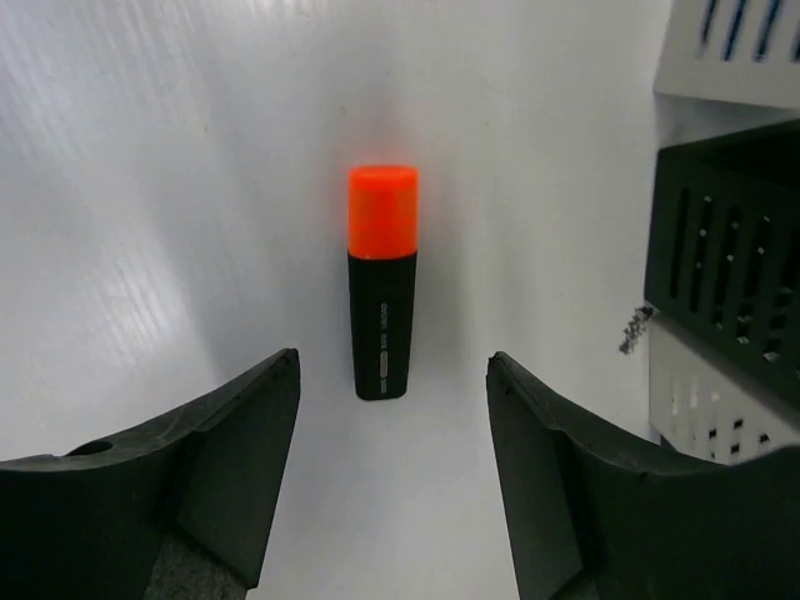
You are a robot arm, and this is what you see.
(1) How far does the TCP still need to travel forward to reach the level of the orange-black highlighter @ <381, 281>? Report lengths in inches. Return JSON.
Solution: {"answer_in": 2}
